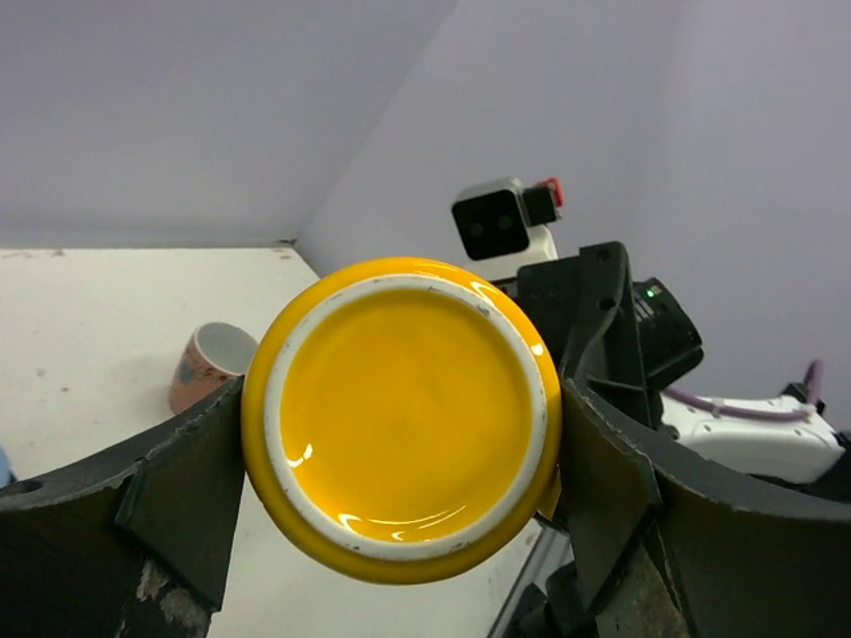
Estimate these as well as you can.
- Comparing closeness to the camera, which of these claims is accurate: the speckled beige cup @ (217, 355) is nearer or the yellow cup @ (403, 395) is nearer?
- The yellow cup is nearer
- With only the camera's flash as light, would the yellow cup @ (403, 395) receive more flash light than the speckled beige cup @ (217, 355)?
- Yes
- If the speckled beige cup @ (217, 355) stays put and the yellow cup @ (403, 395) is nudged so they touch, which way is the yellow cup @ (403, 395) nudged, right or left, as the camera sees it?
- Left
- Which piece, right or left, would the yellow cup @ (403, 395) land in if the picture were sliced top to bottom at a point between the yellow cup @ (403, 395) and the speckled beige cup @ (217, 355)?
- Right
